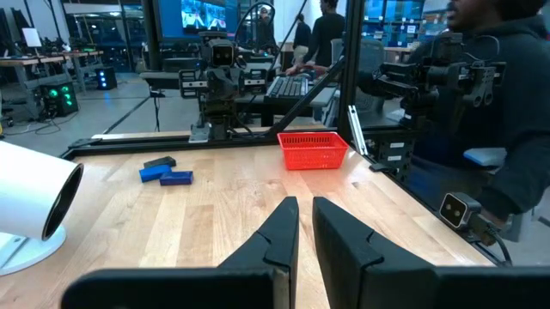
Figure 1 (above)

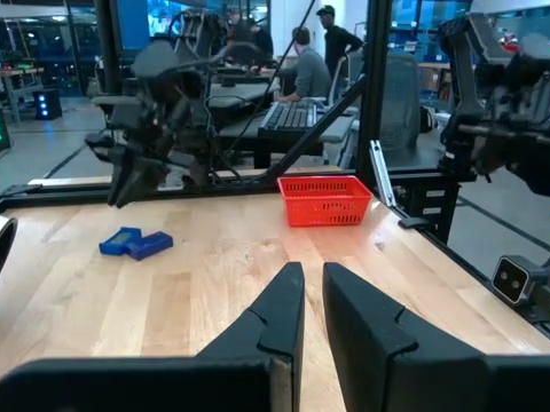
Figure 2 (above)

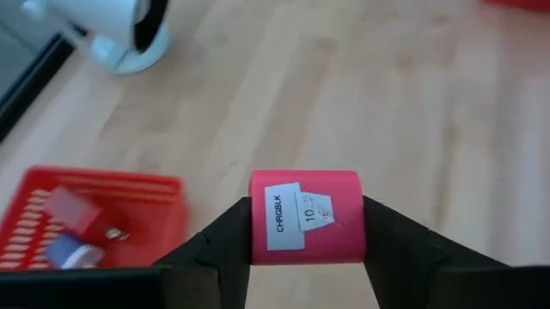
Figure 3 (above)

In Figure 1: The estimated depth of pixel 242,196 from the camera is 52.1 centimeters.
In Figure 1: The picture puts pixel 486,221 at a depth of 39.4 centimeters.
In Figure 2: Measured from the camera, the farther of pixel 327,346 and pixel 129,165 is pixel 129,165.
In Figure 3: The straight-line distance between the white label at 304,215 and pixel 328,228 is 0.8 centimeters.
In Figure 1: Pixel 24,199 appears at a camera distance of 31.8 centimeters.
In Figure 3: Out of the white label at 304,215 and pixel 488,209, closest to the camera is the white label at 304,215.
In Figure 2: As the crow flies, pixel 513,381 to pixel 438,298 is 45.2 centimeters.
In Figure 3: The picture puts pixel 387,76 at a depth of 32.2 centimeters.
